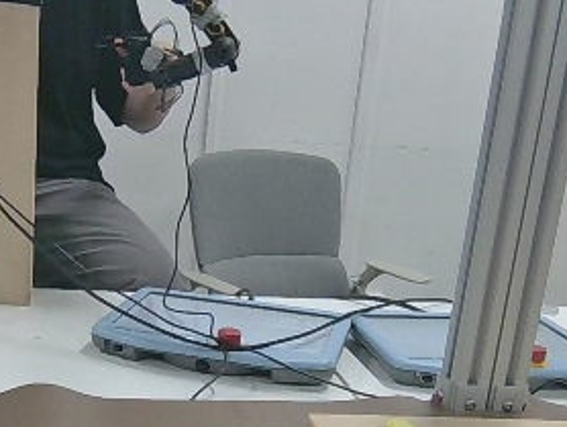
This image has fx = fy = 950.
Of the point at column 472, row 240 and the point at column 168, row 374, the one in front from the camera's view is the point at column 472, row 240.
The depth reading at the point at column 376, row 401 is 2.5 feet.
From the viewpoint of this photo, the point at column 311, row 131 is 8.9 feet away.
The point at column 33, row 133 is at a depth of 4.1 feet.
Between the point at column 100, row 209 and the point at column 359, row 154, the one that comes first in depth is the point at column 100, row 209.
